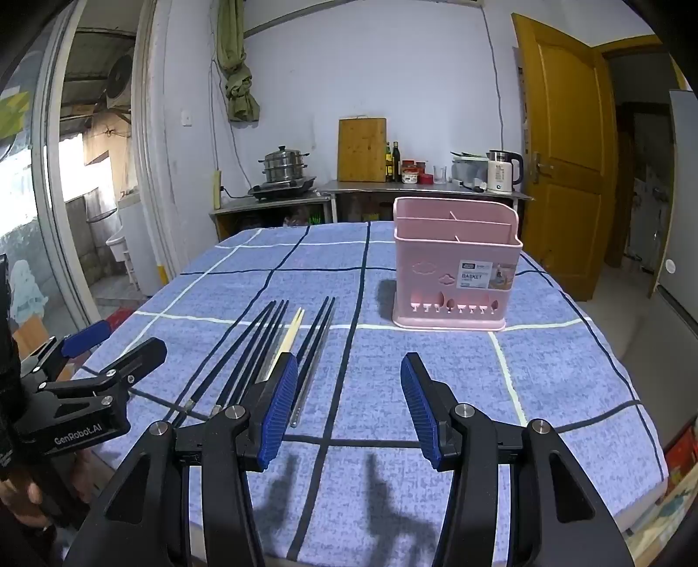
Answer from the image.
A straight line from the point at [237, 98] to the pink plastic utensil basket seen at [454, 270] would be 191 centimeters long.
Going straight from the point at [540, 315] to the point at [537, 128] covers 146 centimeters.
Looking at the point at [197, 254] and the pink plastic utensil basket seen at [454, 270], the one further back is the point at [197, 254].
